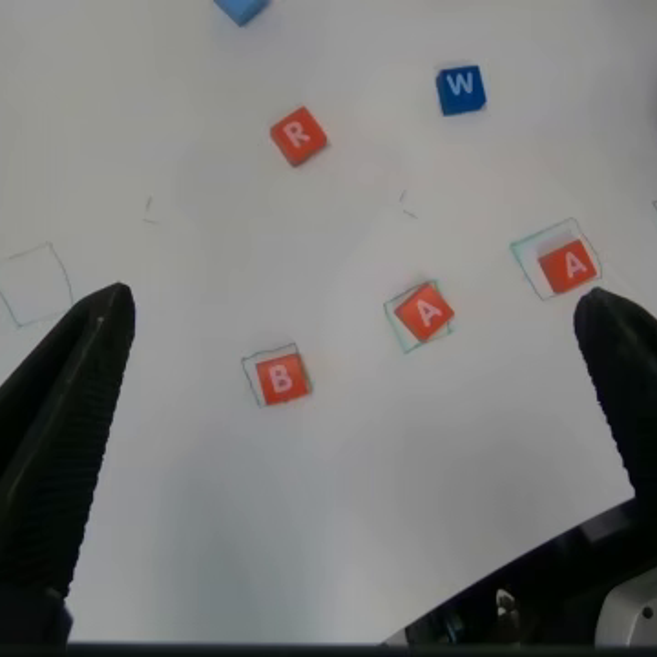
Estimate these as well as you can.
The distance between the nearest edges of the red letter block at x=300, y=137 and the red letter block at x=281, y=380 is 136 millimetres.
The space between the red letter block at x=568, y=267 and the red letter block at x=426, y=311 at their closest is 83 millimetres.
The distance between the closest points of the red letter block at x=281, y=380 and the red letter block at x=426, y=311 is 76 millimetres.
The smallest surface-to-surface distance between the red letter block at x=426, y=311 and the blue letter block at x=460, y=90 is 132 millimetres.
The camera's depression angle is 81 deg.
